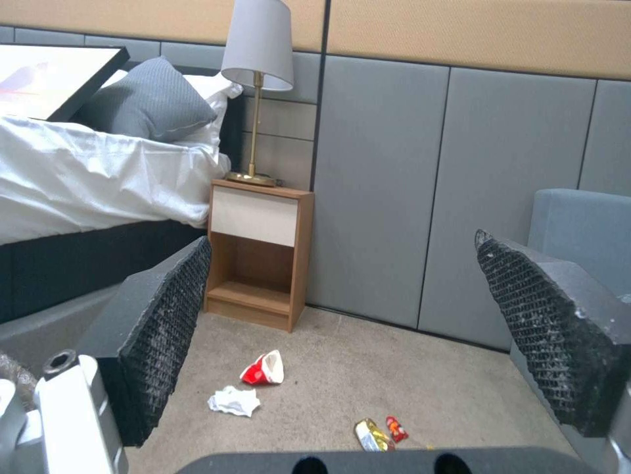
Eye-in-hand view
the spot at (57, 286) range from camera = 792 millimetres
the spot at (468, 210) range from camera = 1362 millimetres
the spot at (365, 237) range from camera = 1484 millimetres
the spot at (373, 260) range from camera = 1492 millimetres
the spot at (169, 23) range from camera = 1770 millimetres
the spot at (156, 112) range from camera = 1209 millimetres
